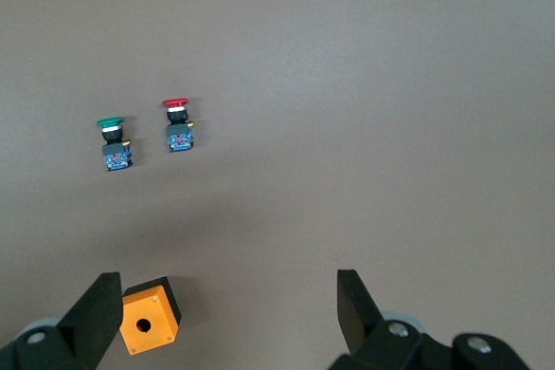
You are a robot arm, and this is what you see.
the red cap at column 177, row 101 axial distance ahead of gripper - 15.3 in
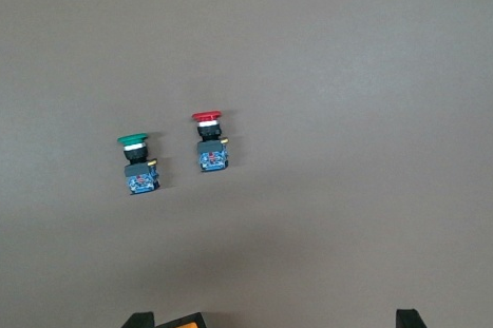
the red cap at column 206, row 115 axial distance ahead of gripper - 14.9 in
